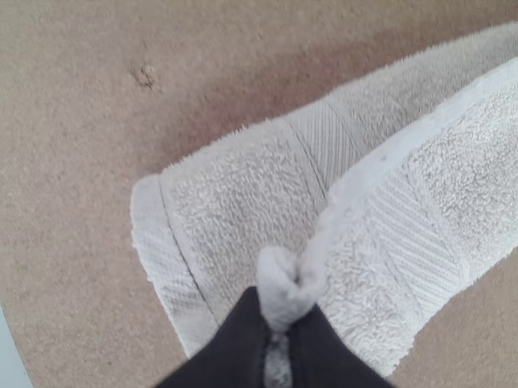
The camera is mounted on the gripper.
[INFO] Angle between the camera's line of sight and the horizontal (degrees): 86 deg
